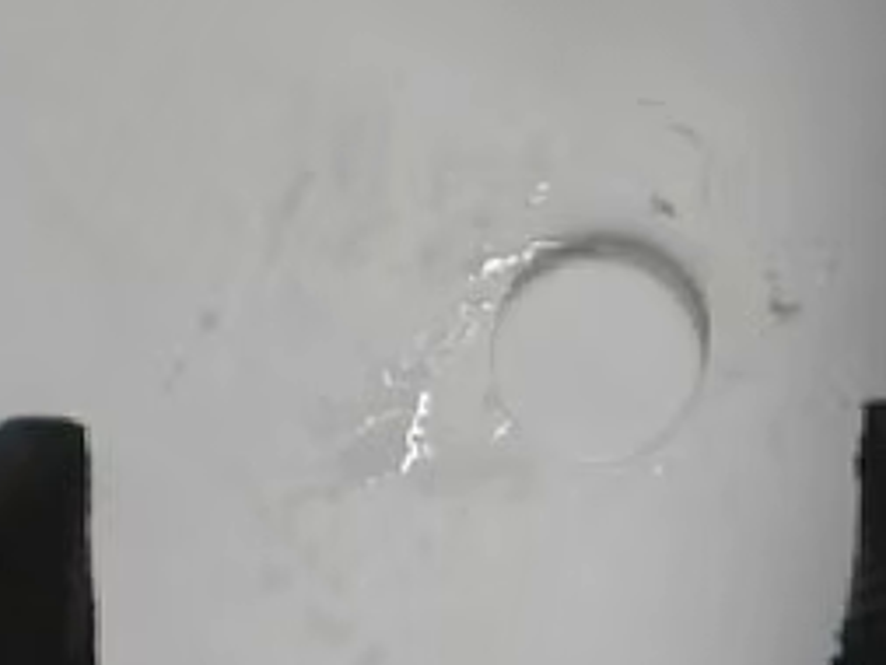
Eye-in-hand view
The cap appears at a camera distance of 31.8 centimeters.
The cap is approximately 4.1 centimeters in width.
